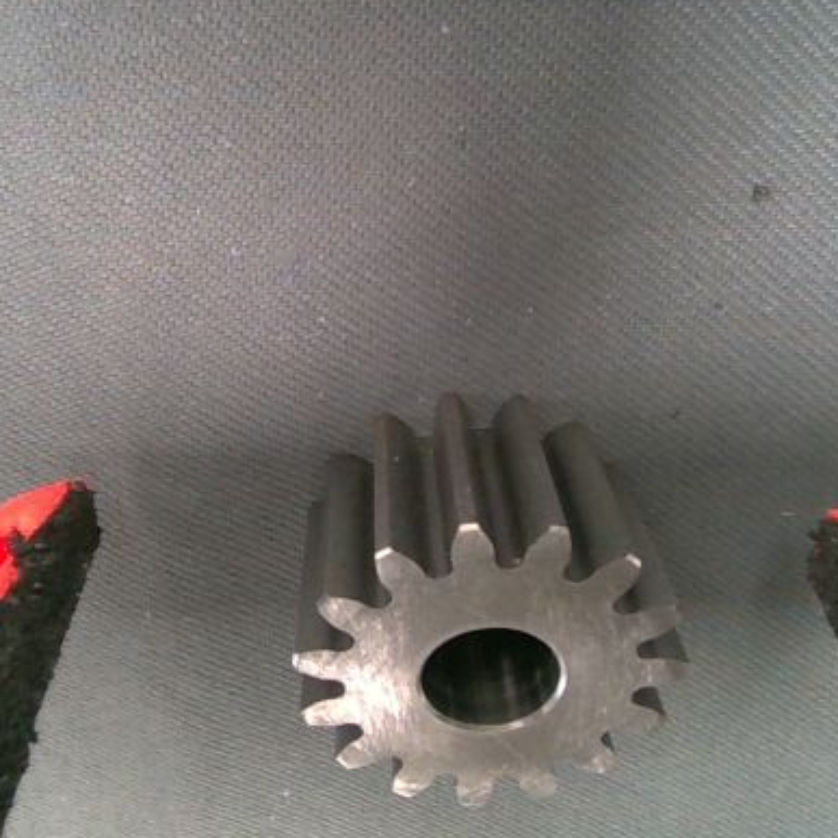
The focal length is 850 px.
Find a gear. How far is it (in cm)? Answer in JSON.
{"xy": [486, 620], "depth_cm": 8.3}
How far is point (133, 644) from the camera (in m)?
0.116
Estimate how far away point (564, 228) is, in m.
0.089
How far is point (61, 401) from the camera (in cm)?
9.8
